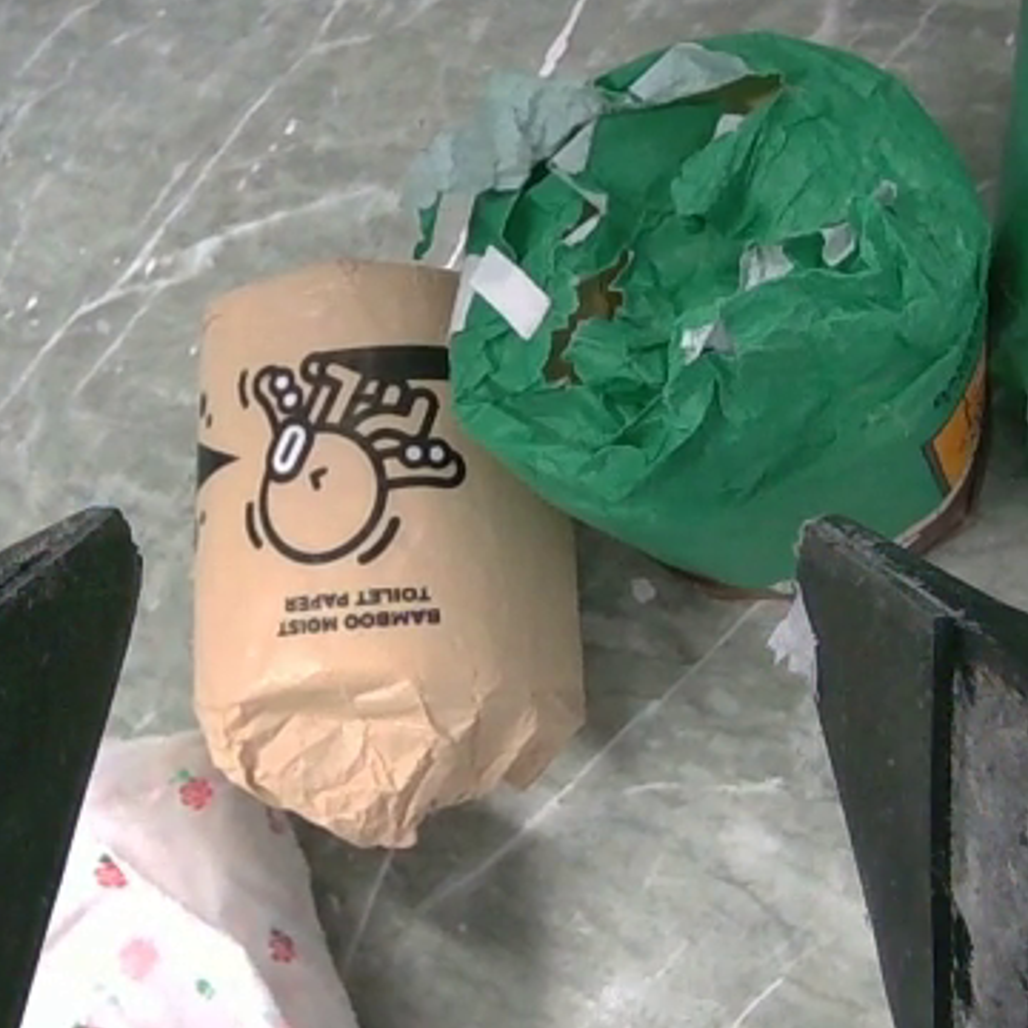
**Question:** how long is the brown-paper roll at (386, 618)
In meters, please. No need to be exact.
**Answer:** It measures roughly 0.14m.

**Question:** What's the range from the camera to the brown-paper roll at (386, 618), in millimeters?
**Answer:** About 267mm.

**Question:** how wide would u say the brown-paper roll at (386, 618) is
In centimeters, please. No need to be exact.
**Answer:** Approximately 10cm.

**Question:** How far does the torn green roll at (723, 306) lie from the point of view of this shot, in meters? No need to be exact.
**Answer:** The torn green roll at (723, 306) sits about 0.19m away.

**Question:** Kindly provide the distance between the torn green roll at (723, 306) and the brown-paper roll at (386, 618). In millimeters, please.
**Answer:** Around 123mm, point to point.

